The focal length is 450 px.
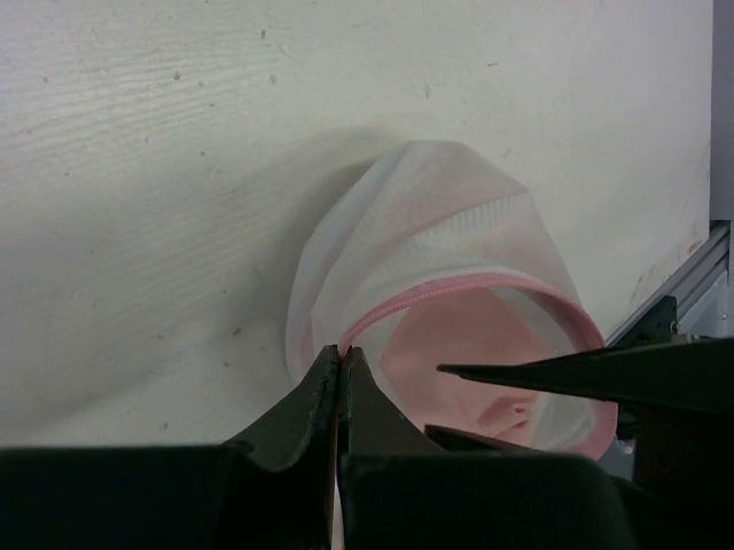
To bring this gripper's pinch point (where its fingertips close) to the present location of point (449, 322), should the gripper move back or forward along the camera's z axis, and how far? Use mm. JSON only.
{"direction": "forward", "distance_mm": 59}

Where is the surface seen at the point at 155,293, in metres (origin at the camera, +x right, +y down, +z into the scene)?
(-0.091, 0.006, 0.185)

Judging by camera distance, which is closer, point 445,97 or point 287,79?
point 287,79

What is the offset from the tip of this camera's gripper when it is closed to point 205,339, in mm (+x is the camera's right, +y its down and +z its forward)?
(-67, 3, 52)

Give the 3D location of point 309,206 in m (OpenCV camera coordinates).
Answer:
(-0.032, -0.036, 0.222)

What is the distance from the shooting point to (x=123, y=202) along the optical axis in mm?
173

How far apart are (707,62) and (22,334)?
0.673 metres

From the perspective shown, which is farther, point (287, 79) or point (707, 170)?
point (707, 170)

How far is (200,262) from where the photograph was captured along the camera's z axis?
194mm

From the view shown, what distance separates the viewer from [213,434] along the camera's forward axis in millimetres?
208

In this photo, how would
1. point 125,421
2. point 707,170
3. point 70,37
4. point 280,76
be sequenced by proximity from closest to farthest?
point 70,37 → point 125,421 → point 280,76 → point 707,170

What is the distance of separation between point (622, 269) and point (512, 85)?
0.243 m

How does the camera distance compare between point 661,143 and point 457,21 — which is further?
point 661,143

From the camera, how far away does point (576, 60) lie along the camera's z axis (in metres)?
0.347

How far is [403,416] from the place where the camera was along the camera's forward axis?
0.293 ft

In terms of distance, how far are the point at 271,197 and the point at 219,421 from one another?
10.8cm

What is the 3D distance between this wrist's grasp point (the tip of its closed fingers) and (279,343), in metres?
0.084

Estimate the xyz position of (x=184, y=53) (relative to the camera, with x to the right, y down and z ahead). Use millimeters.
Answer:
(-77, -91, 179)

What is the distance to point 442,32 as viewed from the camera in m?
0.260

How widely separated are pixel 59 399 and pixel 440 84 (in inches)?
9.72

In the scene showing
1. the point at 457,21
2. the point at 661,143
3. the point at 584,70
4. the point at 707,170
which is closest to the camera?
the point at 457,21

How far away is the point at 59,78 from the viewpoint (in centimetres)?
15.6

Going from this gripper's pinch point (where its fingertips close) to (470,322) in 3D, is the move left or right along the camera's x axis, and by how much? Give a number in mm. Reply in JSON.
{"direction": "right", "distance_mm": 52}

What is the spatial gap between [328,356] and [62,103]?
0.434ft

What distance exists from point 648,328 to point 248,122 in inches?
18.55

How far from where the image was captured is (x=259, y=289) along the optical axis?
213 millimetres

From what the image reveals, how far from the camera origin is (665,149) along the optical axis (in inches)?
18.54
